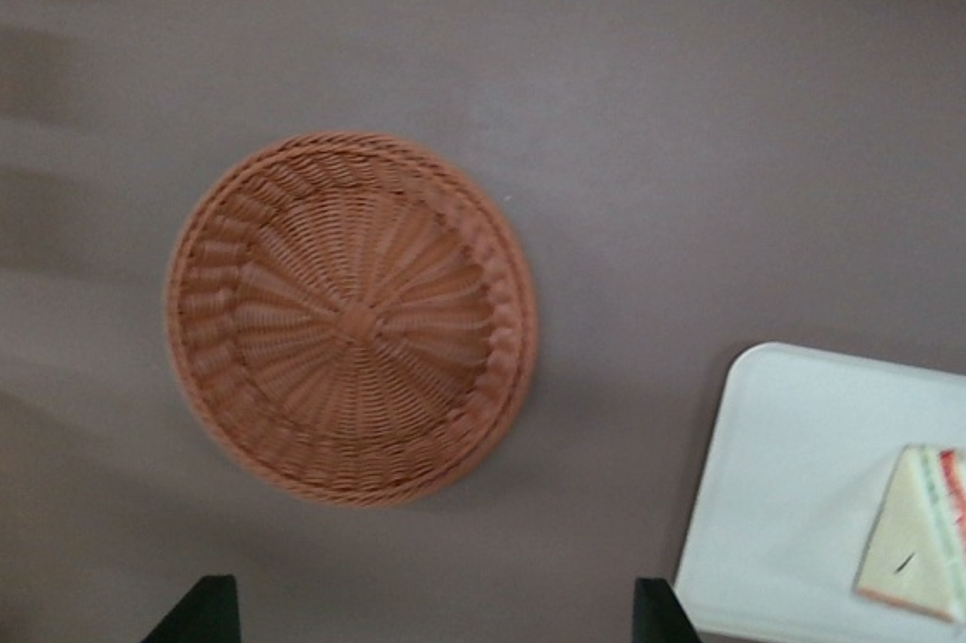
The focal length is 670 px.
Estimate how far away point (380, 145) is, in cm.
48.7
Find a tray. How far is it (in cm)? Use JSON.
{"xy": [796, 500], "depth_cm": 58.2}
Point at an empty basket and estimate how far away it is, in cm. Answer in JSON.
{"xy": [354, 319], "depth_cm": 55.7}
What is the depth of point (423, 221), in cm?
53.8
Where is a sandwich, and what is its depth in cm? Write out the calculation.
Position in the image: (930, 536)
Edges: (920, 612), (965, 465)
Apparent size = √((965 − 920)² + (612 − 465)²) = 154 px
True size ≈ 13.9 cm
Depth = focal length × true size / apparent size = 670 × 13.9 / 154 = 60.5 cm
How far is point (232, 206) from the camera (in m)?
0.513
